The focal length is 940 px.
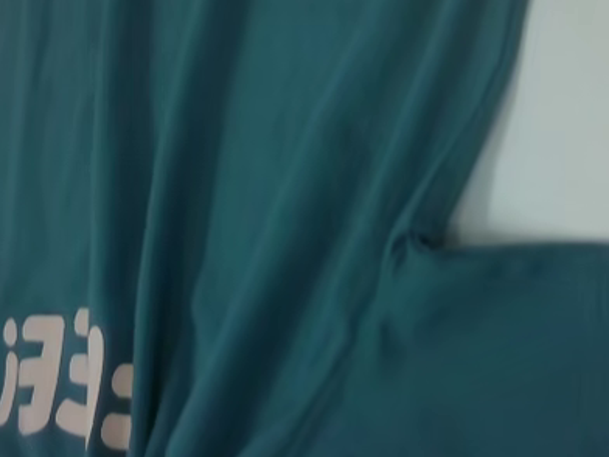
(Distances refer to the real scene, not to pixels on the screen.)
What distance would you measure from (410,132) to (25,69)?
0.289 meters

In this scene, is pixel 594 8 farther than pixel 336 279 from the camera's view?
No

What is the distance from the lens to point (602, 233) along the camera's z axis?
24.5 cm

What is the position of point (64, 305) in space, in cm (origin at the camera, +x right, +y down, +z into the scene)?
(-11.2, 3.6, 43.7)

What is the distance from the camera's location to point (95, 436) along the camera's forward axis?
1.220ft

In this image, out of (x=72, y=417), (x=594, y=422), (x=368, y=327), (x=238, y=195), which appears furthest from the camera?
(x=72, y=417)

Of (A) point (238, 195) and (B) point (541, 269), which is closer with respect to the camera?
(B) point (541, 269)

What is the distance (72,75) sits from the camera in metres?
0.467

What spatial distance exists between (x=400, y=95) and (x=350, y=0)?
1.83 inches

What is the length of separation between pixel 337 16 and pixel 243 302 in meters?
0.105

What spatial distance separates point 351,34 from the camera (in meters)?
0.319

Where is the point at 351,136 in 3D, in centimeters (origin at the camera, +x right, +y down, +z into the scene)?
(1.6, -3.0, 30.9)

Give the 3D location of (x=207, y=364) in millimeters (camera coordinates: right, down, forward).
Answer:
(-35, 49, 340)

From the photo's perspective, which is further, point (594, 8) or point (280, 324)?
point (280, 324)

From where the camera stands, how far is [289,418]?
308 mm

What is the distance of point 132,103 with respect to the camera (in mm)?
408

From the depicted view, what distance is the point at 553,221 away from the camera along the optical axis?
0.837 ft

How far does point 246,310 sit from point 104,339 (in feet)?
0.261

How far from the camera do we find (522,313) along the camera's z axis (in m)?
0.254

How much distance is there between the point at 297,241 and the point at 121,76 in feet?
0.469

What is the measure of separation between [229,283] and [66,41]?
0.201m

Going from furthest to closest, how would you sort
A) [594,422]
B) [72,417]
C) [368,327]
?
[72,417] → [368,327] → [594,422]

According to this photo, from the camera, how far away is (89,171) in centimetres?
44.1
